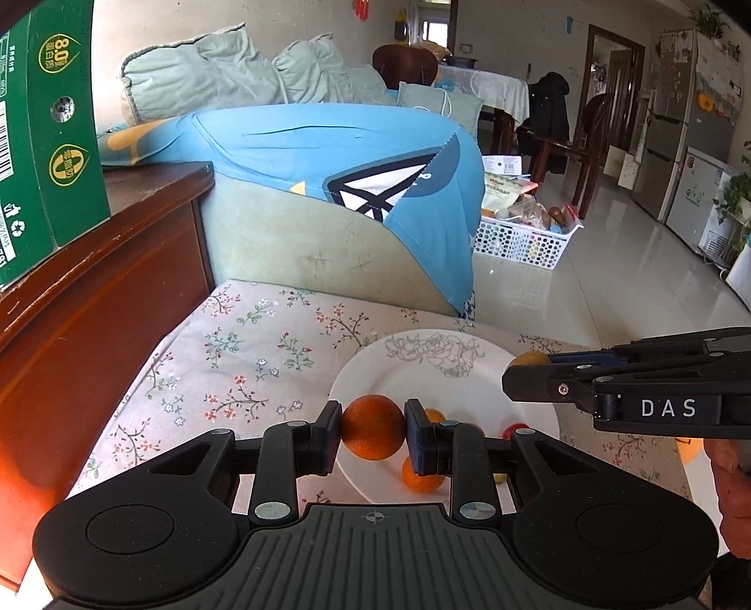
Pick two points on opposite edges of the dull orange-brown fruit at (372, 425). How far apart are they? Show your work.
True size: about 2.8 cm
Edges: (372, 395), (372, 460)
Apparent size = 460 - 395 = 65 px
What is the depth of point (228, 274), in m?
0.427
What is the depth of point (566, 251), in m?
1.368
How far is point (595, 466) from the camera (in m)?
0.067
